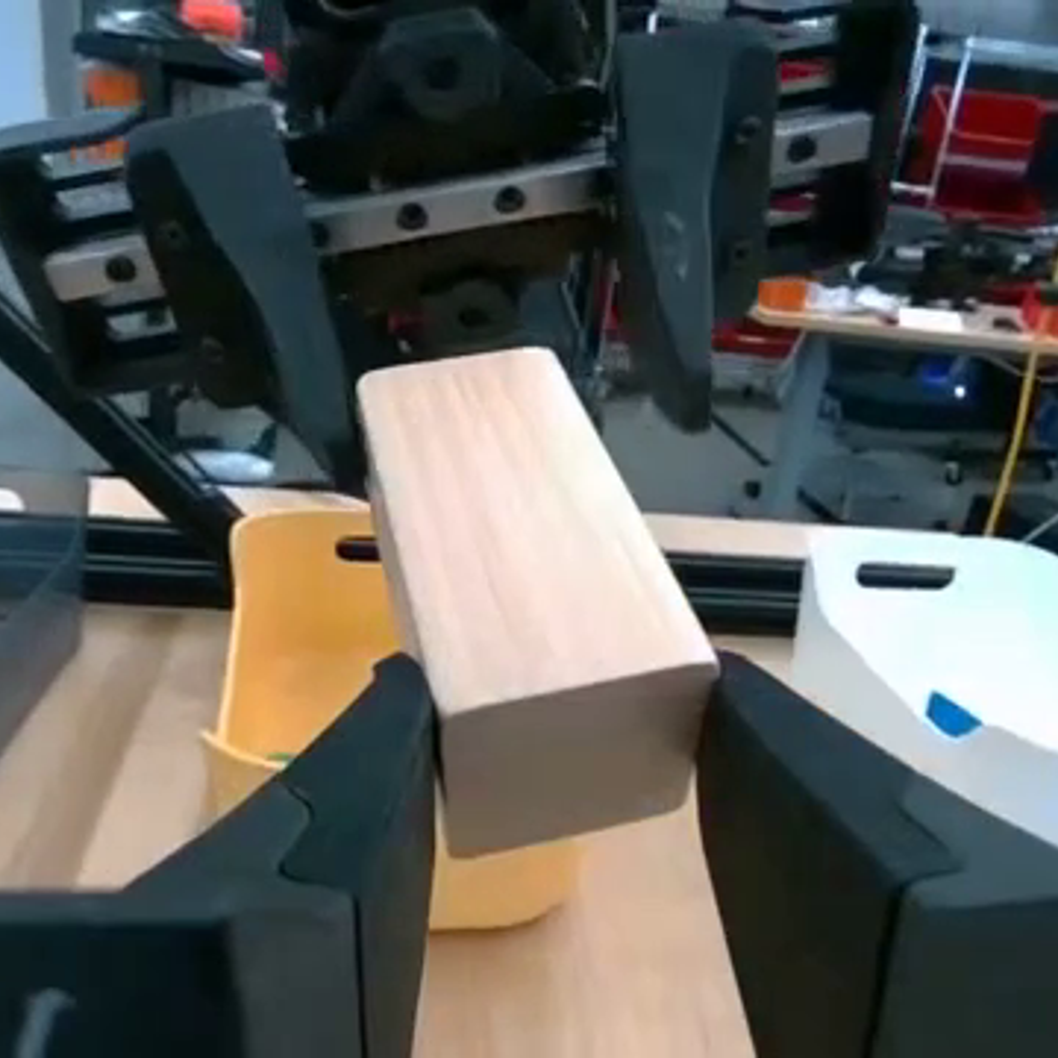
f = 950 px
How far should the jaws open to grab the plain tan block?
About 0.030 metres, judging by the image.

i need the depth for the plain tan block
The camera is 0.104 metres from the plain tan block.

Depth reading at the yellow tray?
About 0.455 metres.

